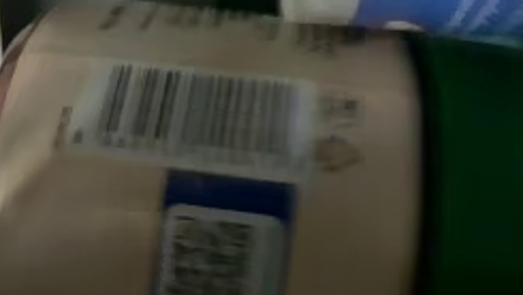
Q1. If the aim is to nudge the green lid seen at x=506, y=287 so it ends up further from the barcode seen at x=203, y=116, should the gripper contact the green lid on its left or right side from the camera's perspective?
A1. left

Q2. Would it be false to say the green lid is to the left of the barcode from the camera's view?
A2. yes

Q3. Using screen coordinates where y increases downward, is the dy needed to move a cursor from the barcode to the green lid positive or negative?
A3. positive

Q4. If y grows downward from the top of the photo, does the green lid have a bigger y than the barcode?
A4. yes

